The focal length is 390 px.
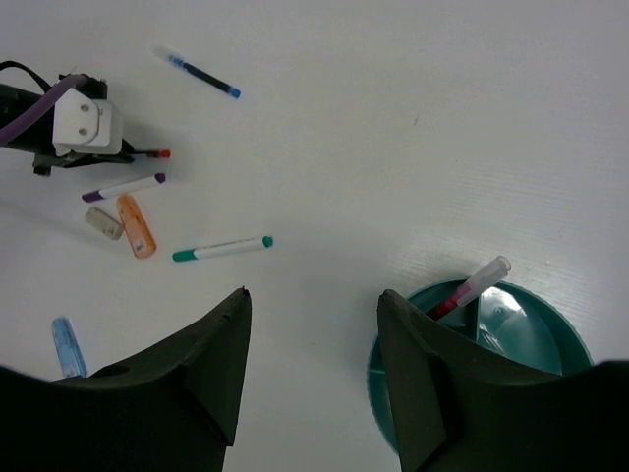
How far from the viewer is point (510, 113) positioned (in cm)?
35.7

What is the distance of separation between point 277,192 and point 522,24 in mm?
288

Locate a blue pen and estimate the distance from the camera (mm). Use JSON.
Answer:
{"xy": [201, 75], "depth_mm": 458}

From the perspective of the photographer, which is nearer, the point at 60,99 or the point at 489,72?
the point at 60,99

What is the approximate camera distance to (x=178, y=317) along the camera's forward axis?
0.442 metres

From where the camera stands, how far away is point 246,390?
410 mm

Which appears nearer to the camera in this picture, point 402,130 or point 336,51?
point 402,130

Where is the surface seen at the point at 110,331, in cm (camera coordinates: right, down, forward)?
(-25.7, 11.1, 46.8)

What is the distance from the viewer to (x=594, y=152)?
1.096 feet

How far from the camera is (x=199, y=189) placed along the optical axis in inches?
17.66

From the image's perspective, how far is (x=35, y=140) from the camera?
1.153ft

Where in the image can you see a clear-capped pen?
[471,287]

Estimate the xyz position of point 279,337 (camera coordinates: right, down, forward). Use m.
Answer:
(-0.044, 0.101, 0.404)

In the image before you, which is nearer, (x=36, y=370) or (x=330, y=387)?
(x=330, y=387)

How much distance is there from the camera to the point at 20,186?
53.5 cm

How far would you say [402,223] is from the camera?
1.237 ft

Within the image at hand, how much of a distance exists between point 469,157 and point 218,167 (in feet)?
0.884

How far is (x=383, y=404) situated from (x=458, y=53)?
330 millimetres

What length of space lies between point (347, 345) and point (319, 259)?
0.297 feet
